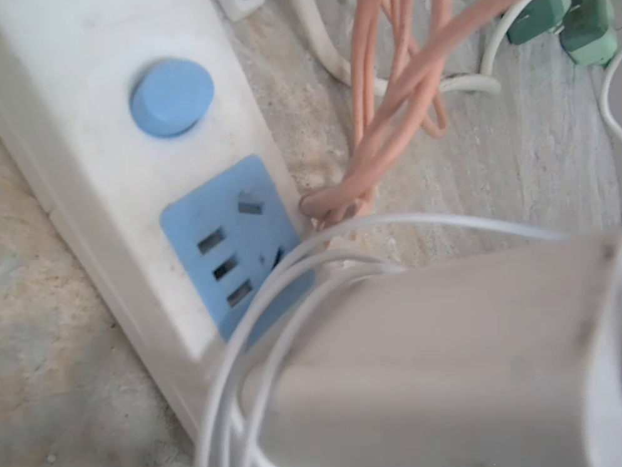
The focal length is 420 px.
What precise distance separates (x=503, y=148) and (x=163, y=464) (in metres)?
0.277

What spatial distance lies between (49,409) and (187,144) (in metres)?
0.064

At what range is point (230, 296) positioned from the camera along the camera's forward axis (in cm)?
9.1

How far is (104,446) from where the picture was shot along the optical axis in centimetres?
8.8

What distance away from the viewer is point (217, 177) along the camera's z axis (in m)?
0.095

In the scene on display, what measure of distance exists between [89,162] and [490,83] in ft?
0.798

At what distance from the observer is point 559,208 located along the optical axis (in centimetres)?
36.6

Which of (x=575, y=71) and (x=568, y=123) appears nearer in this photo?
(x=568, y=123)

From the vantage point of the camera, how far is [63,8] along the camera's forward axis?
76mm

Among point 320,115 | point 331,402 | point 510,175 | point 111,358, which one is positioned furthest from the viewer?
point 510,175

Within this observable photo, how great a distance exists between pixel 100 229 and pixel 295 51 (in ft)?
0.388

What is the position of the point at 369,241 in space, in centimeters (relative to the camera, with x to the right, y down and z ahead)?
(2.2, 0.4, 18.4)

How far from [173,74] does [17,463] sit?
3.33 inches

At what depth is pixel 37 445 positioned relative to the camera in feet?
0.254

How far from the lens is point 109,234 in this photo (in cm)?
7.7

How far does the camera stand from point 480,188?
0.892ft

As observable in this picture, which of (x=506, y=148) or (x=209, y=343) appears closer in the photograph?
(x=209, y=343)

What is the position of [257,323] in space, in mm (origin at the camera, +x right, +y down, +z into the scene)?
(-13, 19, 94)

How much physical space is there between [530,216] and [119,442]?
30.1 cm

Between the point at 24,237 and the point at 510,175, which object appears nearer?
the point at 24,237

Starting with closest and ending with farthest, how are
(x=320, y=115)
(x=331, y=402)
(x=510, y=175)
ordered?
(x=331, y=402) → (x=320, y=115) → (x=510, y=175)

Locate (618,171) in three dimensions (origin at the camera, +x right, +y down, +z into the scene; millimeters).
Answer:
(294, -49, 509)

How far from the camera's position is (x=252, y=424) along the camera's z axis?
0.080 meters
